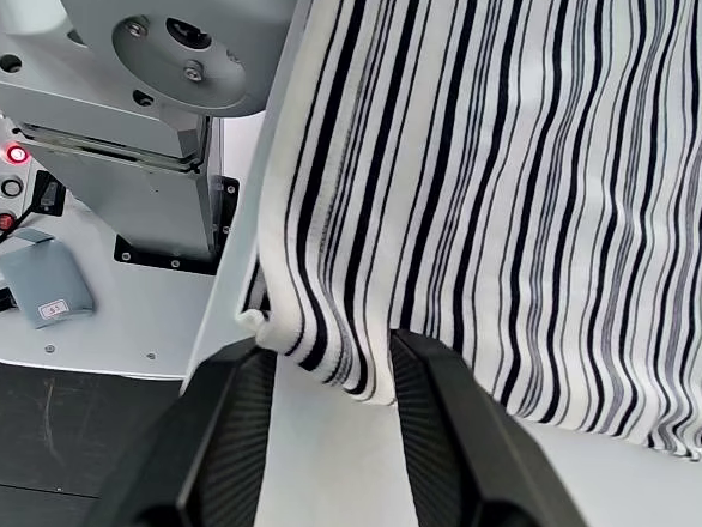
- Which has more distance from the camera: the cloth seen at (327,331) or pixel (86,90)?
1. the cloth seen at (327,331)
2. pixel (86,90)
- 2
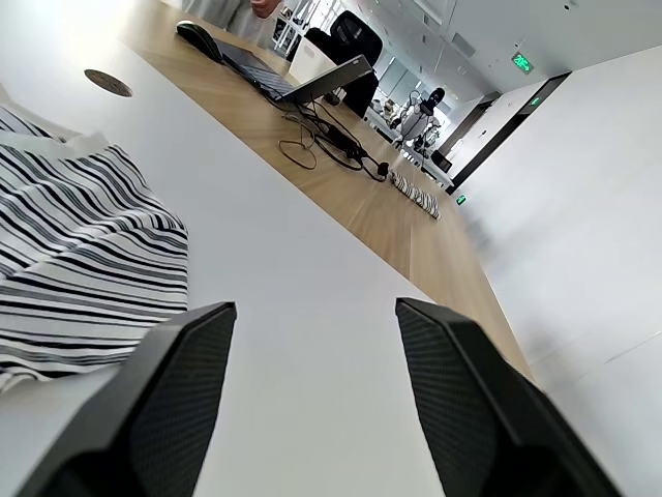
- Which has more distance from the camera: pixel (184,377) or pixel (128,221)?
1. pixel (128,221)
2. pixel (184,377)
- 1
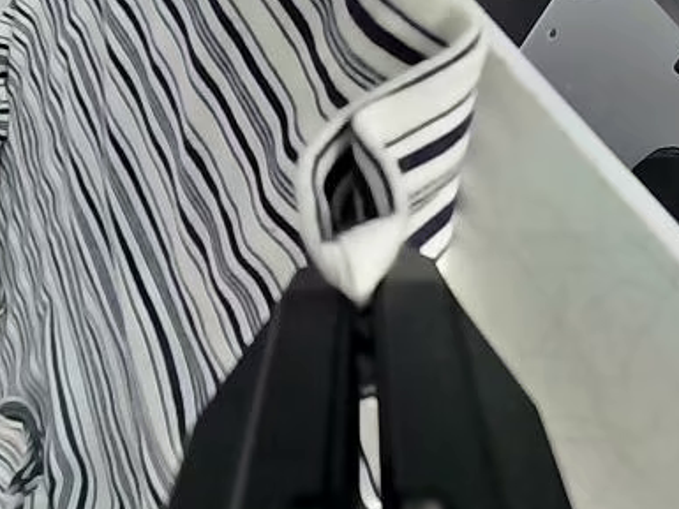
- Which has more distance from the camera: pixel (244,379) or pixel (283,177)?
1. pixel (283,177)
2. pixel (244,379)
- 1
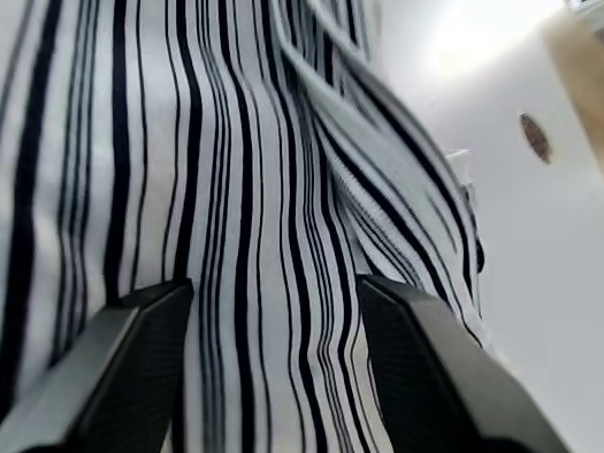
- Which has more distance from the camera: pixel (302,251) or pixel (180,300)?
1. pixel (302,251)
2. pixel (180,300)
- 1
